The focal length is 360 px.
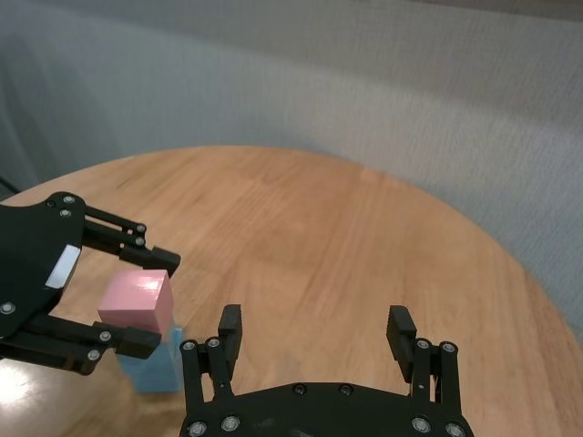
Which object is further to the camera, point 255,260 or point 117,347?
point 255,260

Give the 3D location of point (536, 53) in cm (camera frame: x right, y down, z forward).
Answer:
(23.9, -16.3, 34.7)

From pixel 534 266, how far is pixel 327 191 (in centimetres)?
27.5

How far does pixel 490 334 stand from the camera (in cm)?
29.5

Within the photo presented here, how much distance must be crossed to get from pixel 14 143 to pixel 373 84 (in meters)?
1.497

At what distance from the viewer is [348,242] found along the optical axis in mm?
382

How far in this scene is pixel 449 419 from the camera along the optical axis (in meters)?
0.101

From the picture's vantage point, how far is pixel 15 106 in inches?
47.00

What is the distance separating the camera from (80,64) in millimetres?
826

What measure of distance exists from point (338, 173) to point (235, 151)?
15.8 centimetres

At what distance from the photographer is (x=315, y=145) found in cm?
55.6

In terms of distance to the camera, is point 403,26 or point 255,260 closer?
point 255,260

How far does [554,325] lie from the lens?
305mm

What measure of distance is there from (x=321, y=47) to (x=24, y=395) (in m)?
0.471

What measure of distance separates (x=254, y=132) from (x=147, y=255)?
1.420 ft

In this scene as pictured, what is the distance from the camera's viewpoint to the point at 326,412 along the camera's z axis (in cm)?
10.2

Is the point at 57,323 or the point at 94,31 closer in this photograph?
the point at 57,323

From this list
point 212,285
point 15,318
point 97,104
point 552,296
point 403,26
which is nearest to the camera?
point 15,318

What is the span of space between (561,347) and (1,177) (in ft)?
6.505

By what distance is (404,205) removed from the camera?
0.444 metres

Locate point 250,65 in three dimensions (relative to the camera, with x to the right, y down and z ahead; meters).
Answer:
(-0.064, -0.240, 0.553)

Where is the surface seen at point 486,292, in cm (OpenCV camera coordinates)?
(18.2, 6.7, 33.2)

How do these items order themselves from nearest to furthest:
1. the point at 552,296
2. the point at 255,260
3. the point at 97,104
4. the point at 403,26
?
the point at 255,260, the point at 403,26, the point at 552,296, the point at 97,104
